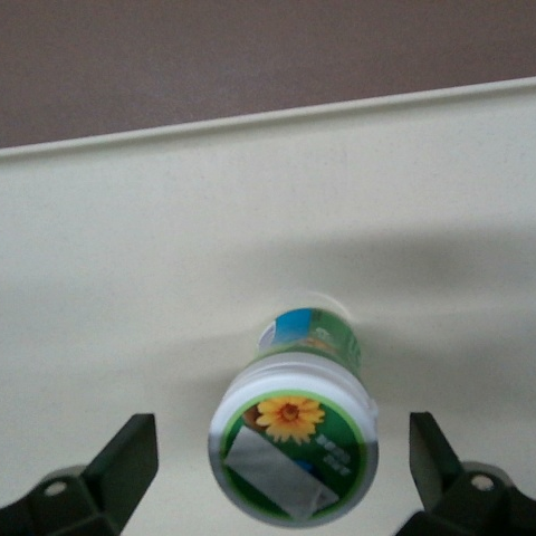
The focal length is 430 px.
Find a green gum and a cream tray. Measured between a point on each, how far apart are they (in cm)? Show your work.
Green gum: at (294, 447), depth ~ 13.4 cm
Cream tray: at (508, 223), depth ~ 20.2 cm
Gap across the image ~ 12.5 cm
Depth gap = 20.2 - 13.4 = 6.8 cm
Total distance = sqrt(gap across the image**2 + depth gap**2) = sqrt(12.5**2 + 6.8**2) = 14.2 cm
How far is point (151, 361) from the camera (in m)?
0.223
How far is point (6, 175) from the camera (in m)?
0.210
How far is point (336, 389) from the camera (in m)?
0.130
